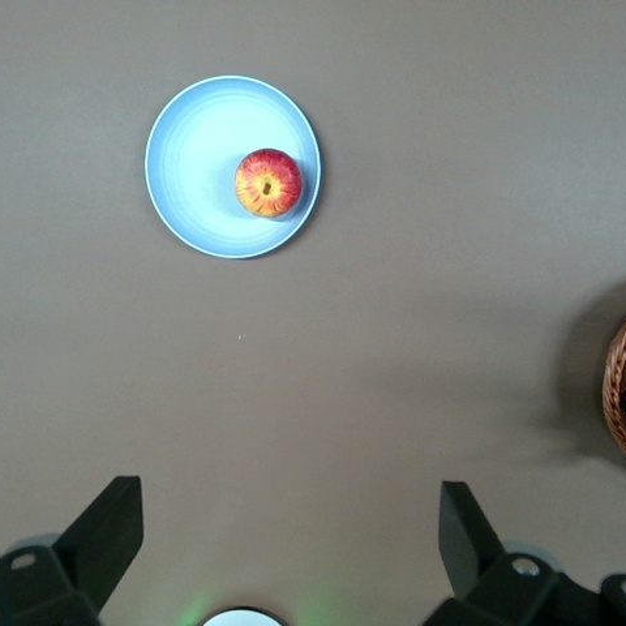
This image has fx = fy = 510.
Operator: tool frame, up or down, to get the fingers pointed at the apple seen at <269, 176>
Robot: up
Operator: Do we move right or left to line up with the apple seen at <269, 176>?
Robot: left
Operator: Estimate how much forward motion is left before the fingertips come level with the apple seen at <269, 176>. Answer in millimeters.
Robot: roughly 378 millimetres
